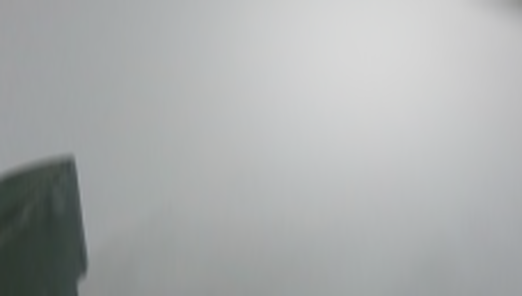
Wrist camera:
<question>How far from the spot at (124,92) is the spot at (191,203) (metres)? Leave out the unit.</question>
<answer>0.060</answer>
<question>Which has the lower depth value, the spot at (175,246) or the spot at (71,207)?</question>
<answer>spot at (71,207)</answer>
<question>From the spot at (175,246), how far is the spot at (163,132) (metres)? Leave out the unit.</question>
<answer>0.049</answer>
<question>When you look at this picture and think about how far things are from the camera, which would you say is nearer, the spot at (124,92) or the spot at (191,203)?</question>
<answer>spot at (191,203)</answer>
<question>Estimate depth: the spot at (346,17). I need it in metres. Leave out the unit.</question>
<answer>0.239</answer>
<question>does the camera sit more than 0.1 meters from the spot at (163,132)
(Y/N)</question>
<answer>Y</answer>
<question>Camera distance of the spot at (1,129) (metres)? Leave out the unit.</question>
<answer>0.179</answer>
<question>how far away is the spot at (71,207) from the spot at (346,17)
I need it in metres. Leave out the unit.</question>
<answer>0.186</answer>
